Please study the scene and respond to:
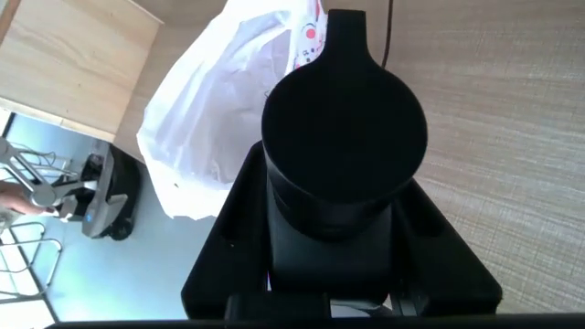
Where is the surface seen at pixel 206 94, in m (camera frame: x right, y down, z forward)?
(-0.134, -0.111, 0.478)

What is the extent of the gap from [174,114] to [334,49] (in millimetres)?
446

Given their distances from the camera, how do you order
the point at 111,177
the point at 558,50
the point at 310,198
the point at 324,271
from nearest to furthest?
1. the point at 310,198
2. the point at 324,271
3. the point at 558,50
4. the point at 111,177

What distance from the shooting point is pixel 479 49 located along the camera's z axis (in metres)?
0.326

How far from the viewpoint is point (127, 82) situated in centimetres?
72.5

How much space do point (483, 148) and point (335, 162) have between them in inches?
12.08

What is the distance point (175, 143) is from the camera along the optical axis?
47.5 centimetres

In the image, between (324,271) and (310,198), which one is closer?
(310,198)

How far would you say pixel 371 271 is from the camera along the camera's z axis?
0.082 m

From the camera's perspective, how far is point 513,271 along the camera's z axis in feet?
0.858

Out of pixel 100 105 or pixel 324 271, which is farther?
pixel 100 105

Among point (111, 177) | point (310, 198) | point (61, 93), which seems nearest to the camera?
point (310, 198)

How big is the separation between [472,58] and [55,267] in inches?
132.37

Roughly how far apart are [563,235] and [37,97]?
86.3 centimetres

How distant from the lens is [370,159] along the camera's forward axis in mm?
62

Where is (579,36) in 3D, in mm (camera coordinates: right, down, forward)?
(270, -119, 275)

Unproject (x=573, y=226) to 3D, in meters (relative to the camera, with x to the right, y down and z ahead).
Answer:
(0.237, 0.052, 0.247)

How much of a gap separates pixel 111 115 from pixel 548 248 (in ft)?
2.718

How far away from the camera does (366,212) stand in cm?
6.4

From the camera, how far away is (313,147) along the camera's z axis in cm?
6.2

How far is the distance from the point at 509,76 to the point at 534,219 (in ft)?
0.478

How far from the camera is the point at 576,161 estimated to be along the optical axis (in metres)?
0.257

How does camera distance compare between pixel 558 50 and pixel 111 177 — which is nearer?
pixel 558 50
